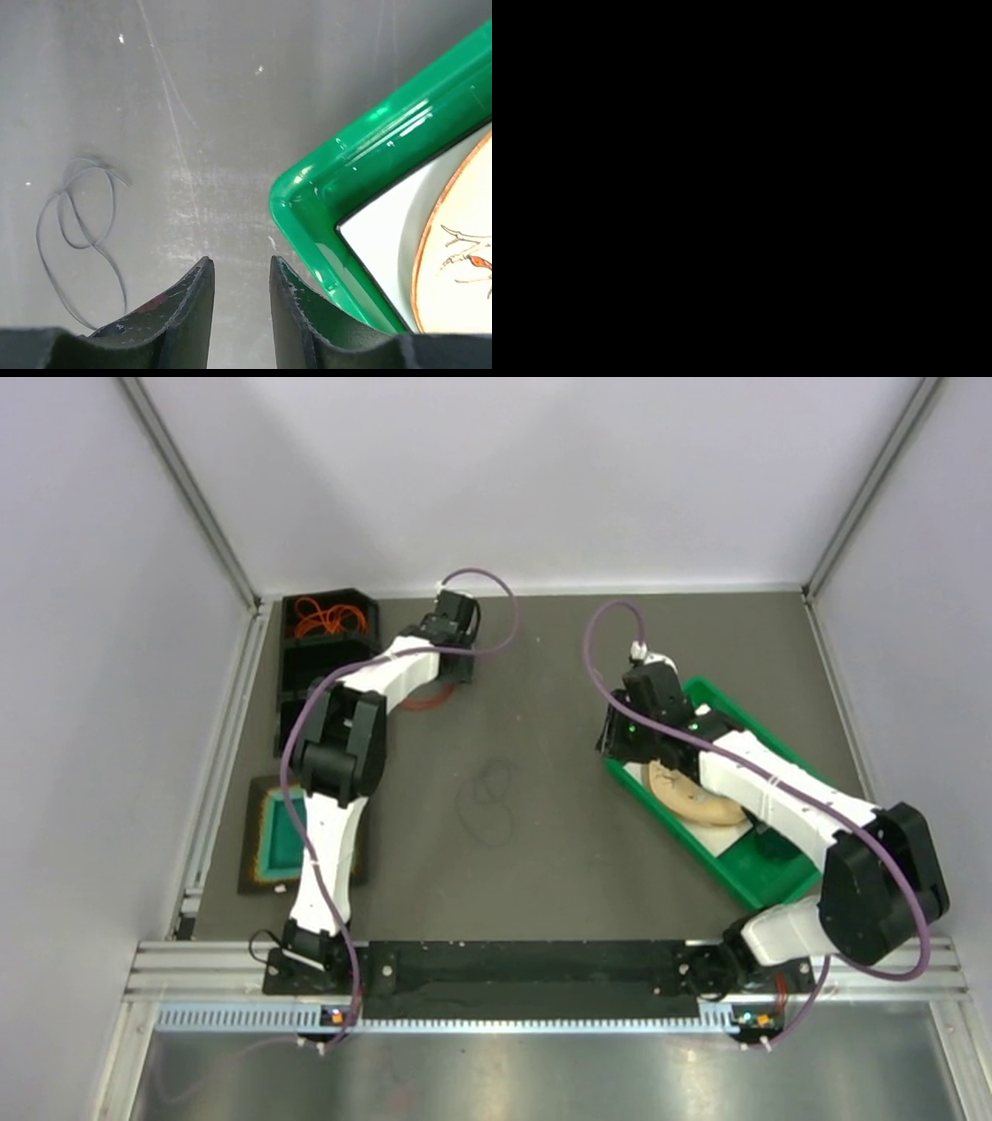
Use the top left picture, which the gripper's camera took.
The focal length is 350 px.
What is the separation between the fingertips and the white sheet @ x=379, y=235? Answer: about 10.1 centimeters
